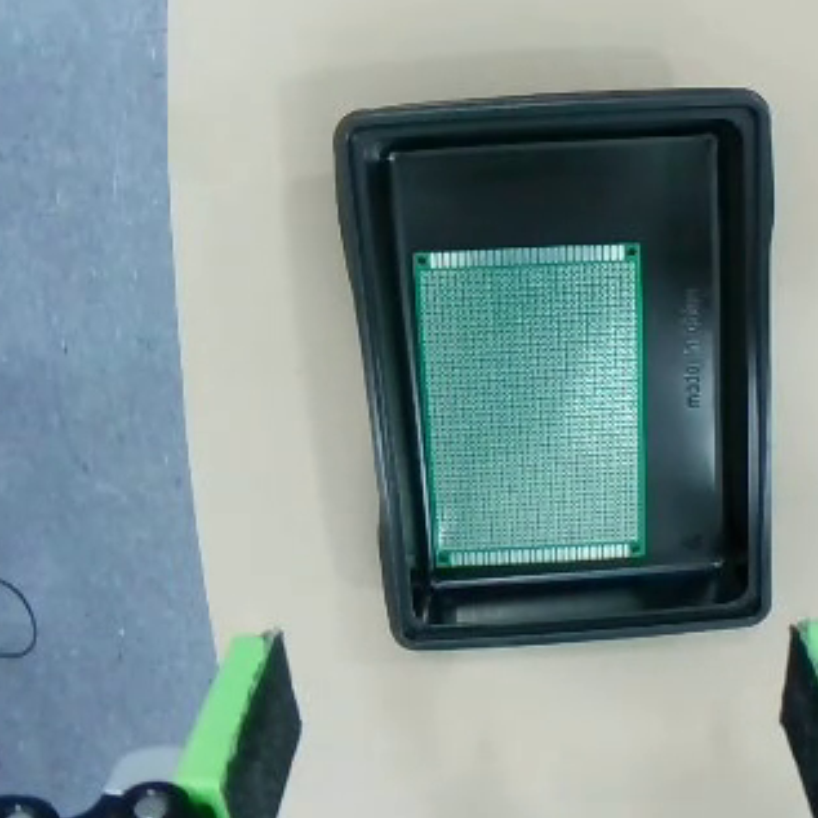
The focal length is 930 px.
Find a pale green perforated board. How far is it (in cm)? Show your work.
Pixel: (530, 334)
Edges: (526, 247), (541, 562)
Size in pixels = sqrt((541 - 526)^2 + (562 - 247)^2) = 315 px
Actual size: about 11.8 cm
Distance = focal length * actual size / size in pixels = 930 * 11.8 / 315 = 34.8 cm
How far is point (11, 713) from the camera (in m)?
1.338
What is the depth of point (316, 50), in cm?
30.3
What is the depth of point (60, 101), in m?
1.113
